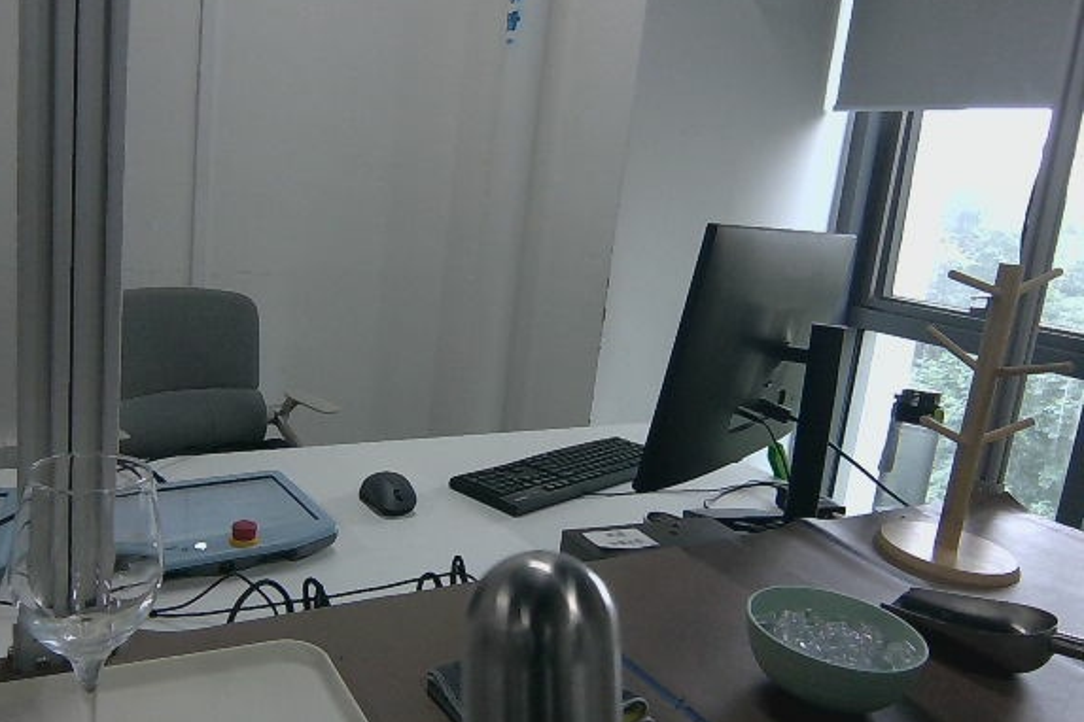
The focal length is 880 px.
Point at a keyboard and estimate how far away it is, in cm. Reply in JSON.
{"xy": [526, 484], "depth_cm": 136.9}
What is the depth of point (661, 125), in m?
2.46
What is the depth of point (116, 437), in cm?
60.4
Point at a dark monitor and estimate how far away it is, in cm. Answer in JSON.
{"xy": [750, 361], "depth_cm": 112.7}
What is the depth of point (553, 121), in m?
2.66
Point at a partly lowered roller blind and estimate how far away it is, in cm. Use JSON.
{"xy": [960, 21], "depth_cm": 247.3}
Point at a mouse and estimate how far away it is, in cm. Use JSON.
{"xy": [388, 494], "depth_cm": 124.8}
